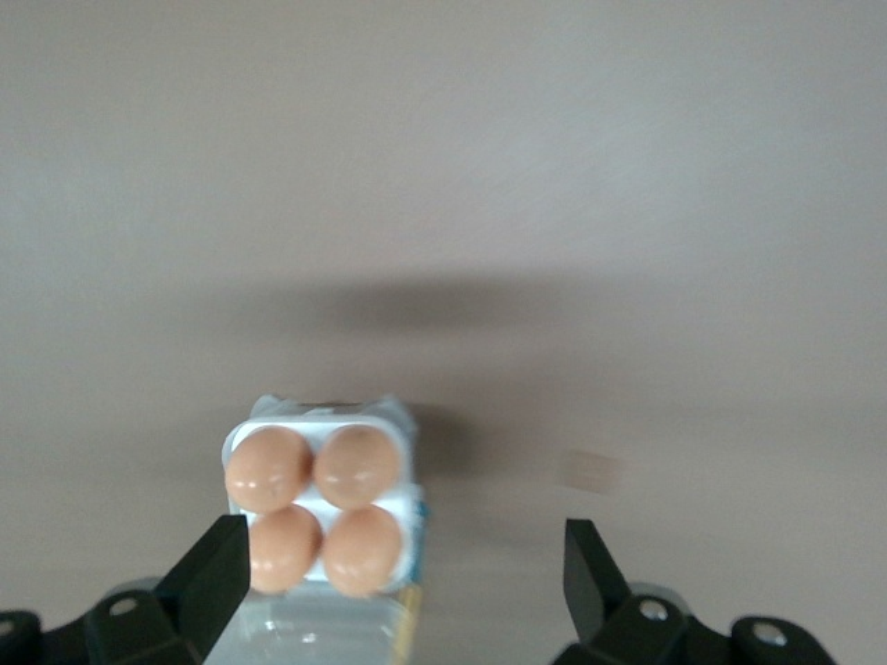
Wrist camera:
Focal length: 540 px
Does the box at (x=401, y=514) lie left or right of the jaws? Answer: left
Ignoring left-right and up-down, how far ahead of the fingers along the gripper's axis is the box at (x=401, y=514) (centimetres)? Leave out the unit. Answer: 11.4
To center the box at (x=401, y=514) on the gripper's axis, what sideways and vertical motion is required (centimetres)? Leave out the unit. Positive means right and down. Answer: [-1.2, 4.9]
